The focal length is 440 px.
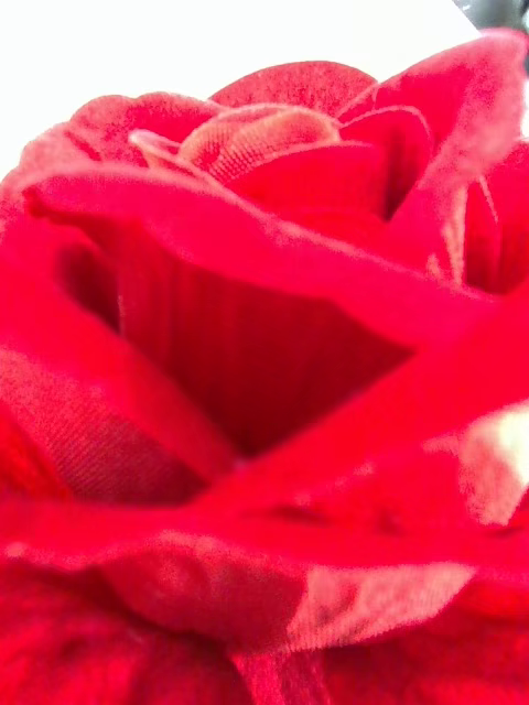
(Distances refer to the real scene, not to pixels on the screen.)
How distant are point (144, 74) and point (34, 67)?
46 mm

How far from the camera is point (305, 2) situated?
237mm

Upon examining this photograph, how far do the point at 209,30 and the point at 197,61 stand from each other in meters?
0.02

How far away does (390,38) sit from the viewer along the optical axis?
0.28 meters

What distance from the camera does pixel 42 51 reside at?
166 millimetres

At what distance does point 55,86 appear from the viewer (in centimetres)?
16.8

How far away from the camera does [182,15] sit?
0.20m

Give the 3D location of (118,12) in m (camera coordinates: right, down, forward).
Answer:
(-0.059, -0.143, 0.179)

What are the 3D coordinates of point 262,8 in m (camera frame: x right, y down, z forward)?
(0.002, -0.179, 0.221)

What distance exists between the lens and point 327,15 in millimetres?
248

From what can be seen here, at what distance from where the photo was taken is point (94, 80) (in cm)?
17.8

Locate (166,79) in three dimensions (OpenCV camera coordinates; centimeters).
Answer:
(-4.2, -12.6, 19.7)

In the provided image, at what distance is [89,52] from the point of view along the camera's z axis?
176 millimetres

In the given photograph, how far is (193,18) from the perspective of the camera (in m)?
0.20

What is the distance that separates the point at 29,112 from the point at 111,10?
59 millimetres
